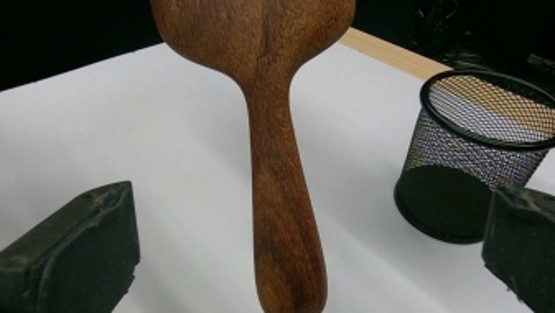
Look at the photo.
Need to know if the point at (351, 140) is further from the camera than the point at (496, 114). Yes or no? yes
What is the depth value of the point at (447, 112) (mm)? 274
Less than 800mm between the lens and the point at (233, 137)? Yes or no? yes
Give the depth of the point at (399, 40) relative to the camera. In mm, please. 1749
